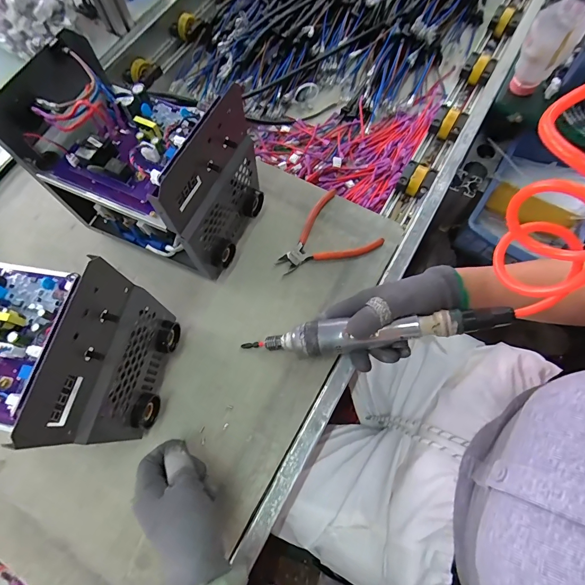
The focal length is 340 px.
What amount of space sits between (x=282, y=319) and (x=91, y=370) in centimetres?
23.4

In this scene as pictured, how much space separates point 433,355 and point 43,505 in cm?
53.9

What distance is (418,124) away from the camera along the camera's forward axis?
0.64 meters

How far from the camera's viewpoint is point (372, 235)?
0.49 m

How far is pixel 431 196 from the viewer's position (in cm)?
50.5

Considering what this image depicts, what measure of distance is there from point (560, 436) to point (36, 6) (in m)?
0.83

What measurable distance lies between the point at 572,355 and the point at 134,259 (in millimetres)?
667

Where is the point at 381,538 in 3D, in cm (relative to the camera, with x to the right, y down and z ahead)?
(11.2, 31.0, 42.6)

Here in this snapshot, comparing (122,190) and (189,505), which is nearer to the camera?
(189,505)

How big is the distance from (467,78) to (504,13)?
0.596ft

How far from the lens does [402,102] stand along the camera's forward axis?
0.66 metres

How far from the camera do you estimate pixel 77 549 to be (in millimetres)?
362

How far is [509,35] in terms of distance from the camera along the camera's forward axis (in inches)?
27.24

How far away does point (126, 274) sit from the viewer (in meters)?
0.48

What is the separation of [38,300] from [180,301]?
17.6 centimetres

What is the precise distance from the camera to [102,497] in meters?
0.38

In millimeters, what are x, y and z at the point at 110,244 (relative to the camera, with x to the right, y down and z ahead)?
(-259, -69, 488)

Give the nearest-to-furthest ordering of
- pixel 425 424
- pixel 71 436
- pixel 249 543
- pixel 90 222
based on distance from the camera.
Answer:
pixel 71 436 < pixel 249 543 < pixel 425 424 < pixel 90 222

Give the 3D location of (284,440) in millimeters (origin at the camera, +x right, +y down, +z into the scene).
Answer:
(-10, 174, 399)

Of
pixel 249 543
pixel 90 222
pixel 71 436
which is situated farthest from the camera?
pixel 90 222

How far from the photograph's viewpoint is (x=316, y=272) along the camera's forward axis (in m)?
0.47

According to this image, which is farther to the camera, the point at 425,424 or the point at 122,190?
the point at 425,424

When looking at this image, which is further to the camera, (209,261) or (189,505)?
(209,261)
